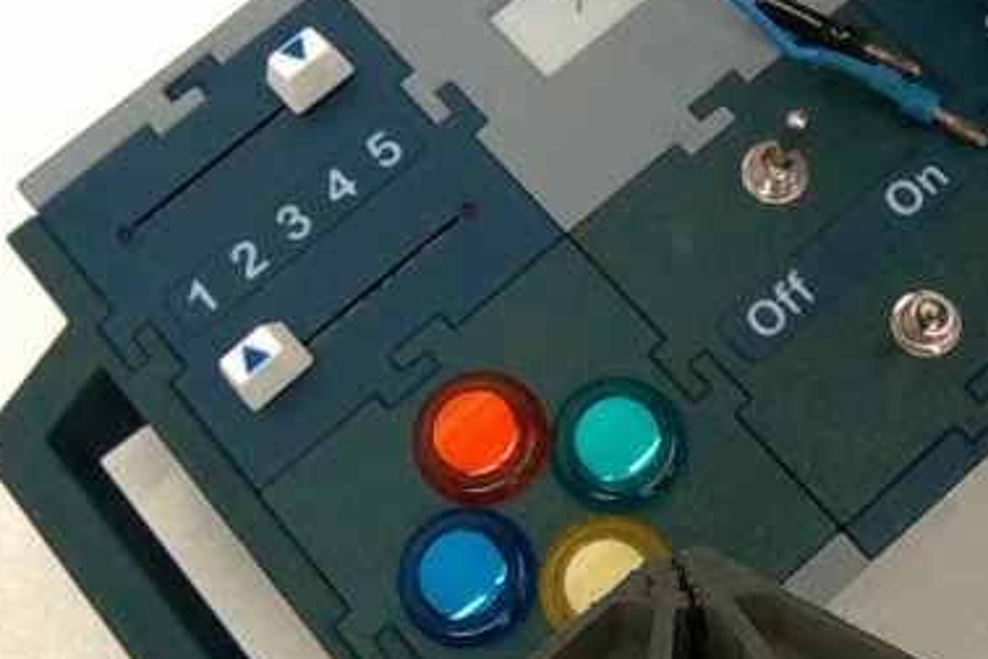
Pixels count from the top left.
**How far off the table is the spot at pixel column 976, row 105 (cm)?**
Its height is 8.8 cm.

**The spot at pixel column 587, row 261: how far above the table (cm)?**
It's 8.8 cm up.

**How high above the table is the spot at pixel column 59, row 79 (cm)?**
Its height is 0.0 cm.

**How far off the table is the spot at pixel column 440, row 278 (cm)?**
It's 8.8 cm up.

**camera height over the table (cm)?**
The camera is at 35.7 cm.

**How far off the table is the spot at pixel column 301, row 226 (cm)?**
It's 8.8 cm up.

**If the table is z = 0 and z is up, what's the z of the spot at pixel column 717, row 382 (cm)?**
It's 8.8 cm up.

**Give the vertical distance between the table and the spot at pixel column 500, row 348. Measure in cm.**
It's 8.8 cm up.

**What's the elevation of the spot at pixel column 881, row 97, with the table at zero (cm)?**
It's 8.8 cm up.

